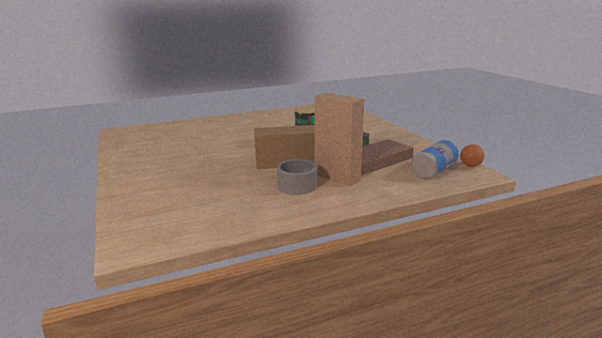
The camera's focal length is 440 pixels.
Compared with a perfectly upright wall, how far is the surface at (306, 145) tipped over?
0 deg

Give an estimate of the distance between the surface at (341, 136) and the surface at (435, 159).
22.1 cm

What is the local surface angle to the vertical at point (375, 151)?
90 deg

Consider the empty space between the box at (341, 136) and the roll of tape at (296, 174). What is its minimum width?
2.8 cm

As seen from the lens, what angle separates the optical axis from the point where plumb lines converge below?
67 deg

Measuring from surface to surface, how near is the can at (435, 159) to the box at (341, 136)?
12.4 cm

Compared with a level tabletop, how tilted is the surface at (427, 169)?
90 deg

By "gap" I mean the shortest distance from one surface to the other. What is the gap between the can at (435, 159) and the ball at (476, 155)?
1.1 cm

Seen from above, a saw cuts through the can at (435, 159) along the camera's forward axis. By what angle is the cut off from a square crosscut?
48 deg

